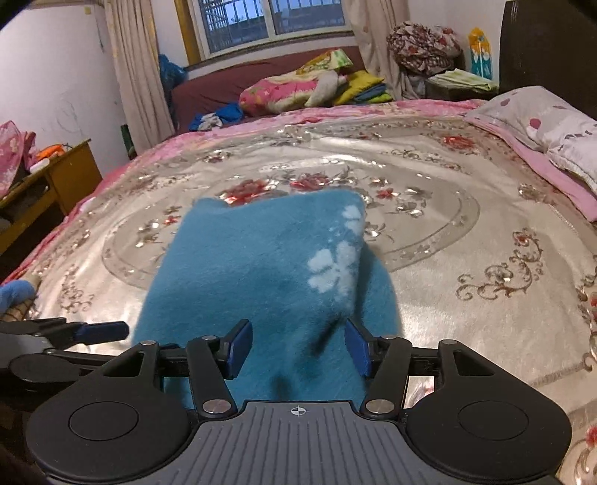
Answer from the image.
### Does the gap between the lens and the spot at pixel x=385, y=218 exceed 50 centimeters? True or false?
False.

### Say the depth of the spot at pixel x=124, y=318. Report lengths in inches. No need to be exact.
Approx. 12 inches.

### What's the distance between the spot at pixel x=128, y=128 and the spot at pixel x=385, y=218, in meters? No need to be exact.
Approx. 2.49 meters.

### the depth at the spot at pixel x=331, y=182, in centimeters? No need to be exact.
Approx. 51 centimeters.

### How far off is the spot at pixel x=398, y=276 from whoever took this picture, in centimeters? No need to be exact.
Approx. 29 centimeters.

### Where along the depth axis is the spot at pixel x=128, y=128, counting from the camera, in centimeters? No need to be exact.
Approx. 192 centimeters.

